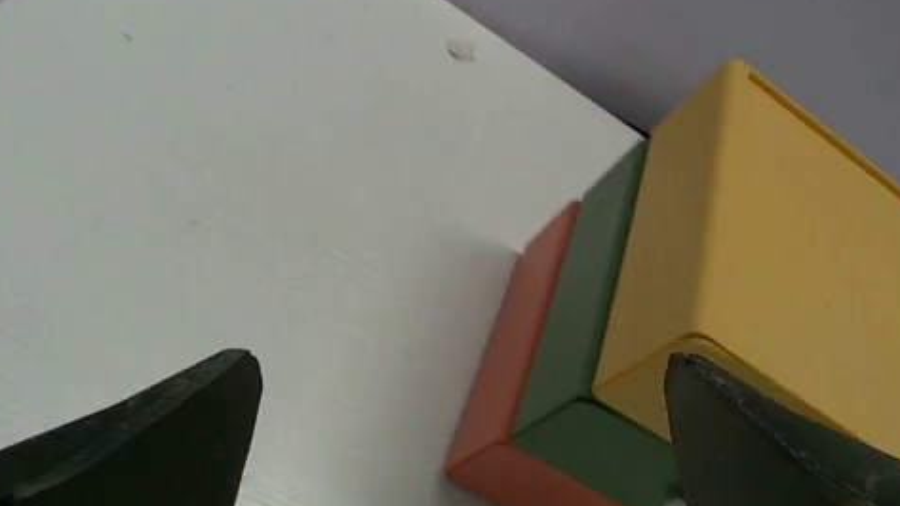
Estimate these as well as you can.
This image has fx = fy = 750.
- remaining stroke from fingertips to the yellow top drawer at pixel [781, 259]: 14.8cm
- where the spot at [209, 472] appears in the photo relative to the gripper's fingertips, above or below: below
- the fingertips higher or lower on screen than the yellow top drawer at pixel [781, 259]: lower
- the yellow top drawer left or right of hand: right
